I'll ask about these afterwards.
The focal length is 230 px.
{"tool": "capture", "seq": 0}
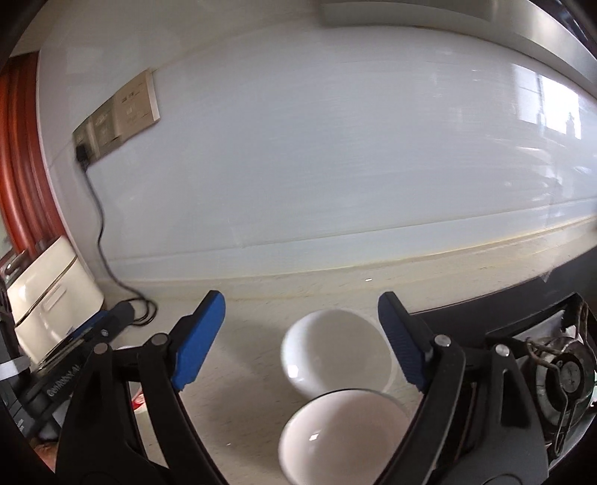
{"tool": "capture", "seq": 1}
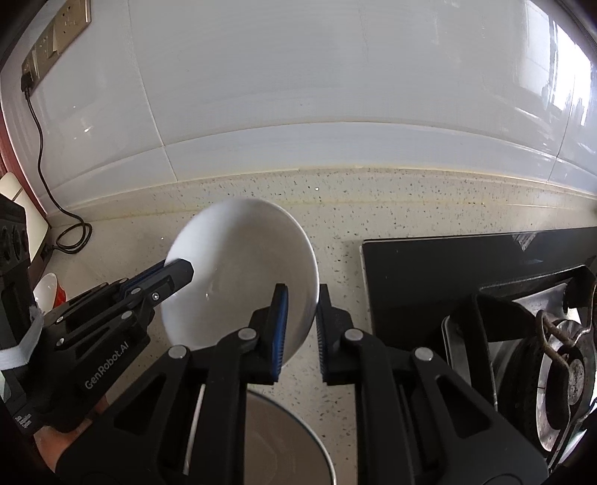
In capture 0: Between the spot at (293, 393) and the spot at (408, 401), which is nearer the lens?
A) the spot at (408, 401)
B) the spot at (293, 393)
A)
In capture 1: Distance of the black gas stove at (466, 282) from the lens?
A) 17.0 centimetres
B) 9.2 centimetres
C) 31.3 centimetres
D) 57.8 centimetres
A)
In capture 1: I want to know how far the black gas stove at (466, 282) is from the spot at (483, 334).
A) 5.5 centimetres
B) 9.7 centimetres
B)
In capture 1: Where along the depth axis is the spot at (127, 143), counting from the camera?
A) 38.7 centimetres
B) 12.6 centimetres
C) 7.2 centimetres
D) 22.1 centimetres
D)
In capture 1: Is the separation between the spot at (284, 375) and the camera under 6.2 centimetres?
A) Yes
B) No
B)
